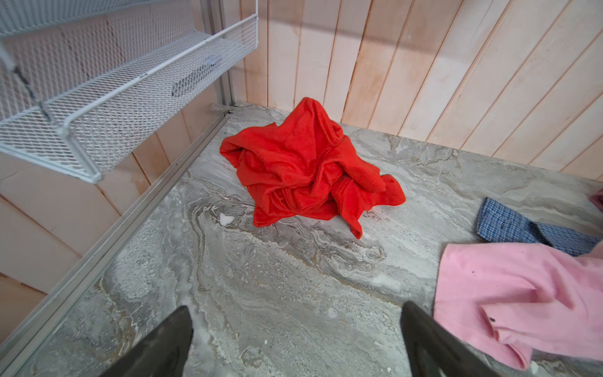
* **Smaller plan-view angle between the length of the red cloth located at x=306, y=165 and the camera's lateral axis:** 17 degrees
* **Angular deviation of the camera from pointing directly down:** 43 degrees
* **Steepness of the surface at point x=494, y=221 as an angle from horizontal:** 4 degrees
